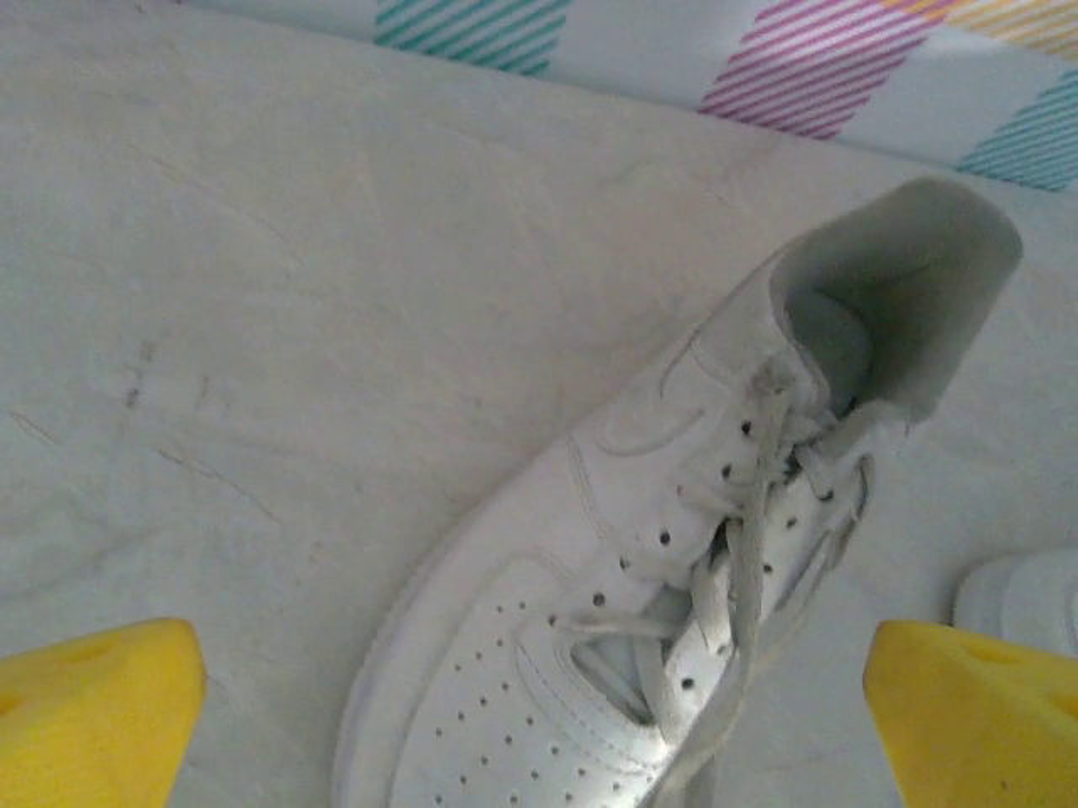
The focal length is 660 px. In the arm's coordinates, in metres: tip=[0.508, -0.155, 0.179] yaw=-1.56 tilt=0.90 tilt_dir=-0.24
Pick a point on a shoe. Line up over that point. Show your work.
Shoe: at (674, 556)
Spot straight below the gripper: (415, 674)
Error right in the picture ≈ 0.062 m
Error up in the picture ≈ 0.029 m
Picture right, in the arm's axes = (cos(yaw), sin(yaw)) = (cos(-1.56), sin(-1.56)) = (0.011, -1.000)
Picture up, in the arm's axes = (-sin(yaw), cos(yaw)) = (1.000, 0.011)
Move = error right * picture right + error up * picture up = 0.062 * (0.011, -1.000) + 0.029 * (1.000, 0.011) = (0.030, -0.062) m
Goal = tip + move = (0.508, -0.155) + (0.030, -0.062) = (0.538, -0.217) m
Distance to move = sqrt(0.030^2 + (-0.062)^2) = 0.069 m
Lined up before moving (within 0.02 m)? 0.069 >= 0.02, so no
